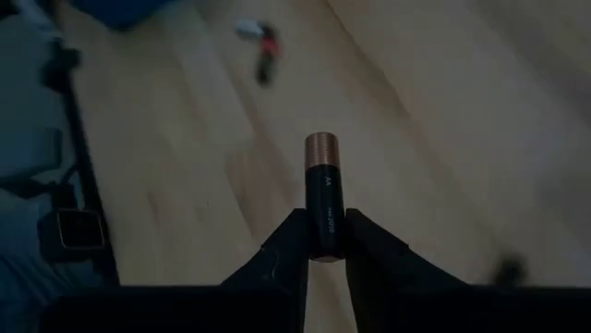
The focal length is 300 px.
Query: ok so point (53,261) and point (569,182), which one is further away from the camera in this shot
Result: Point (53,261).
Query: Depth estimate for point (138,57), please.
Result: 383 millimeters.
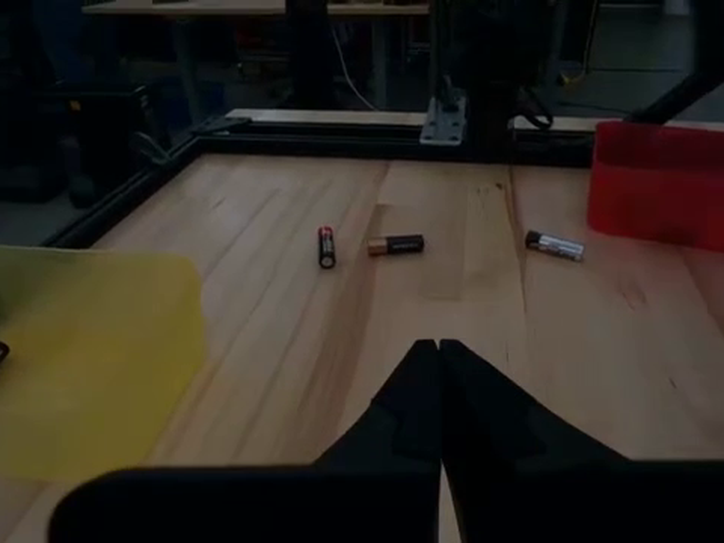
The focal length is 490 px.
Query: ok so point (459,353) and point (234,53), which one is further away from the camera in this shot
Result: Point (234,53).
Query: Depth estimate for point (570,270), please.
Result: 389 millimeters.
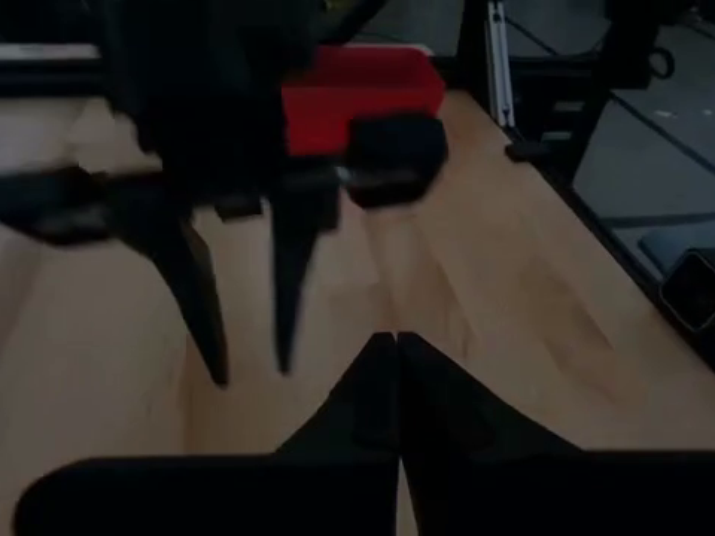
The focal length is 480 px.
Query: ok so point (209,438) and point (697,256), which one is further away from the camera in this shot
Result: Point (697,256).
Query: Depth estimate for point (0,417), please.
Result: 260 millimeters.
